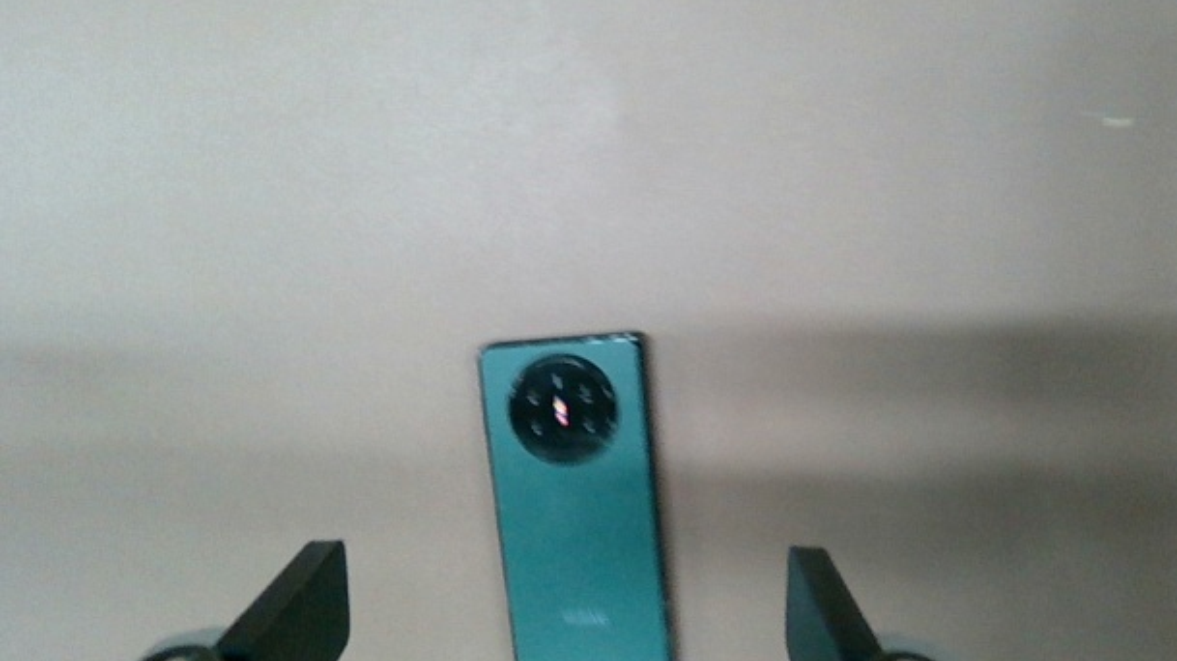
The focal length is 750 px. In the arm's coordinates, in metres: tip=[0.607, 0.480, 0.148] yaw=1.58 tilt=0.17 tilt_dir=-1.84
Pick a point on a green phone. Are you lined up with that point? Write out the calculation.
Green phone: at (576, 534)
Where the gripper would land: (655, 410)
Gap right in the picture ≈ -0.033 m
Gap up in the picture ≈ -0.054 m
Picture right, in the arm's axes = (cos(yaw), sin(yaw)) = (cos(1.58), sin(1.58)) = (-0.009, 1.000)
Picture up, in the arm's axes = (-sin(yaw), cos(yaw)) = (-1.000, -0.009)
Move = gap right · picture right + gap up · picture up = -0.033 · (-0.009, 1.000) + (-0.054) · (-1.000, -0.009) = (0.054, -0.033) m
Target = tip + move = (0.607, 0.480) + (0.054, -0.033) = (0.661, 0.447) m
Length of the move = √(0.054² + (-0.033)²) = 0.063 m
Lined up (within 0.02 m)? 0.063 ≥ 0.02, so no
